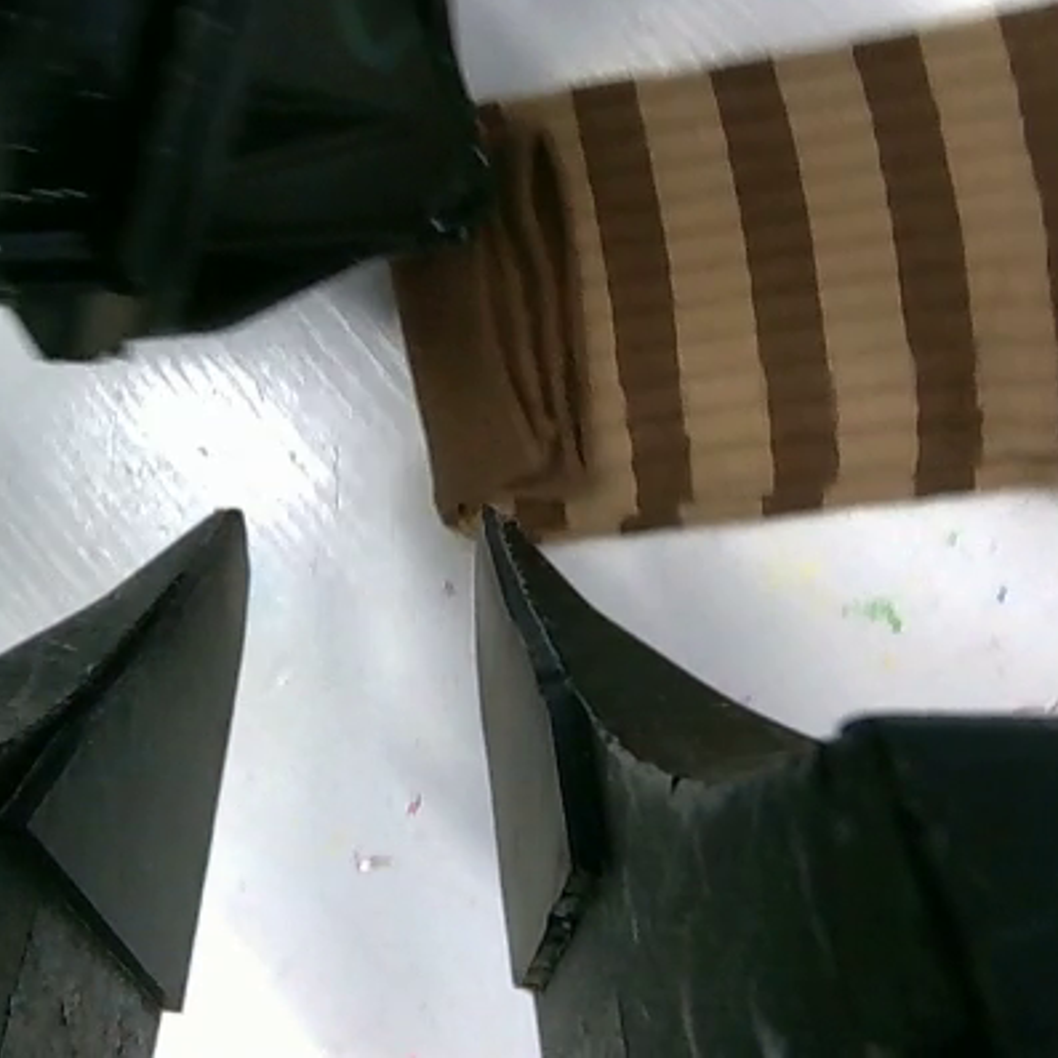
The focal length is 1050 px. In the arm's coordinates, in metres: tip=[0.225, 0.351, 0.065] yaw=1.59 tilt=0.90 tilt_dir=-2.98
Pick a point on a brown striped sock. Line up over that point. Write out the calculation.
Brown striped sock: at (910, 265)
Spot straight below the gripper: (419, 511)
Offset right in the picture ≈ 0.088 m
Offset up in the picture ≈ 0.045 m
Picture right, in the arm's axes = (cos(yaw), sin(yaw)) = (cos(1.59), sin(1.59)) = (-0.019, 1.000)
Picture up, in the arm's axes = (-sin(yaw), cos(yaw)) = (-1.000, -0.019)
Move = offset right * picture right + offset up * picture up = 0.088 * (-0.019, 1.000) + 0.045 * (-1.000, -0.019) = (-0.047, 0.087) m
New position = tip + move = (0.225, 0.351) + (-0.047, 0.087) = (0.178, 0.438) m
Distance to move = sqrt((-0.047)^2 + 0.087^2) = 0.099 m
Lined up before moving (within 0.02 m)? 0.099 >= 0.02, so no
